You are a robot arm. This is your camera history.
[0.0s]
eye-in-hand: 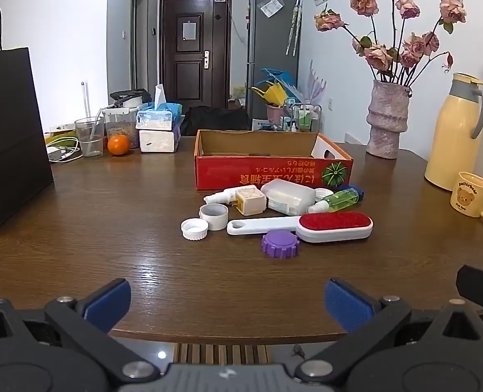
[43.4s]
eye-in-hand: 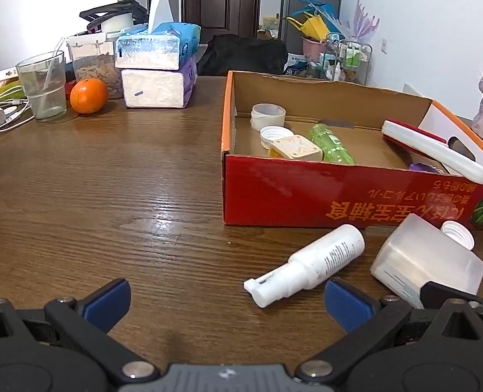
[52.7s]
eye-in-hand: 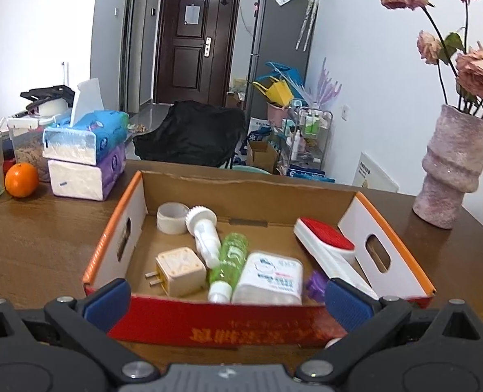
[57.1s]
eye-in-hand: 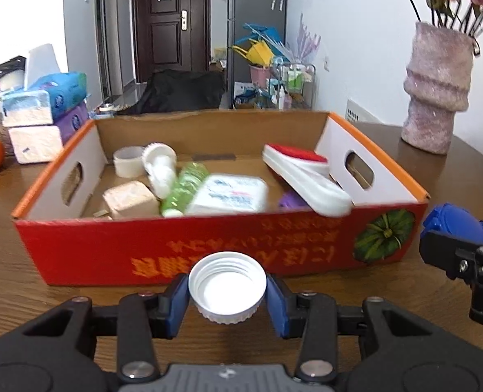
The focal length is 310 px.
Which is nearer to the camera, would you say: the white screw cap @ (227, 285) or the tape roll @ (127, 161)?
the white screw cap
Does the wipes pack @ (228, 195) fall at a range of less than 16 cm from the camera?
no
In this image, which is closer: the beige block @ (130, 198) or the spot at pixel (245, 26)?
the beige block @ (130, 198)
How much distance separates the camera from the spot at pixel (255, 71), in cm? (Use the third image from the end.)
161 cm
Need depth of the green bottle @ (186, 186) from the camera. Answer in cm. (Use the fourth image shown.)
30 cm
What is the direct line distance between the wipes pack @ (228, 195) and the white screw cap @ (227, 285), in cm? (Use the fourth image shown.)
12 cm
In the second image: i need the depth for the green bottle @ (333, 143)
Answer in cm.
32 cm
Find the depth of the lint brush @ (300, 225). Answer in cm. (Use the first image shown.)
45 cm
